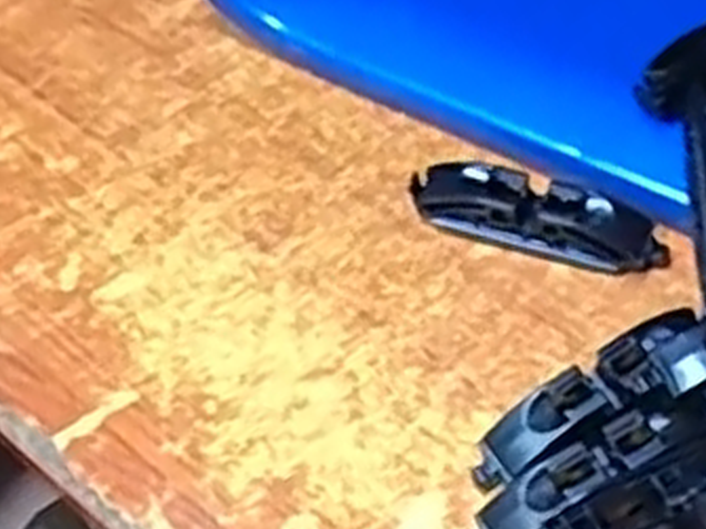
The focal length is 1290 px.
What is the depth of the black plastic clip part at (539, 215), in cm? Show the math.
Opposite edges: (408, 184), (669, 252)
Physical size: about 8.4 cm
Size in the image = sqrt((669 - 408)^2 + (252 - 184)^2) = 270 px
Distance from the camera = focal length * physical size / size in the image = 1290 * 8.4 / 270 = 40.1 cm
